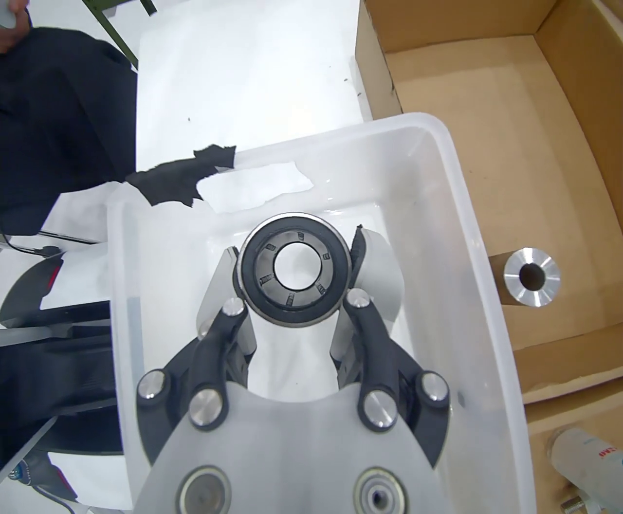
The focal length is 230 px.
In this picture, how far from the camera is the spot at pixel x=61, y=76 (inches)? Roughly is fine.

10 inches

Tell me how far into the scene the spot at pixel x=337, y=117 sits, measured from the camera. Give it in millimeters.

230 millimeters

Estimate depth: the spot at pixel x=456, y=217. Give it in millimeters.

111 millimeters

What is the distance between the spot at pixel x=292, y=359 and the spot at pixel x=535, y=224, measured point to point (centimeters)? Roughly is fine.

24 centimeters

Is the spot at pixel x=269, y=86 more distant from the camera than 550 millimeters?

No

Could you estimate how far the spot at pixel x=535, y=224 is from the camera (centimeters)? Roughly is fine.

19 centimeters

